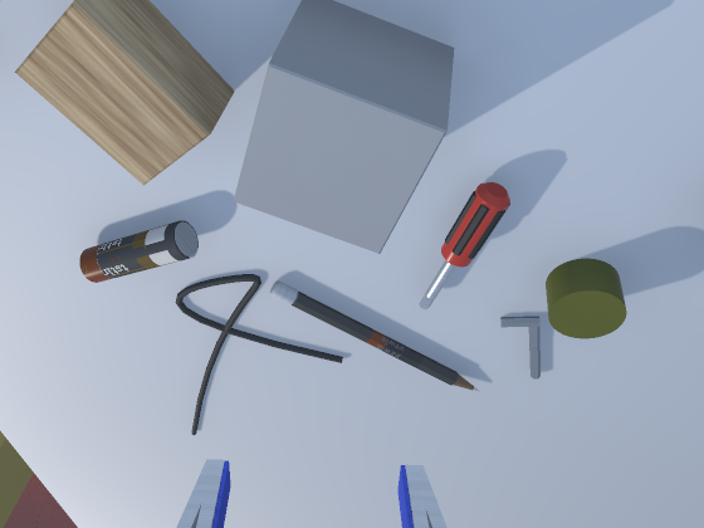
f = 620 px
depth to the pencil located at (367, 335) (centimeters) = 36.4
depth to the screwdriver located at (469, 233) (centimeters) = 28.7
depth to the battery located at (140, 252) (centimeters) = 32.7
depth to the block located at (127, 78) (centimeters) = 23.3
depth to the cylinder located at (585, 298) (centimeters) = 29.8
depth to the cube located at (346, 122) (centimeters) = 20.5
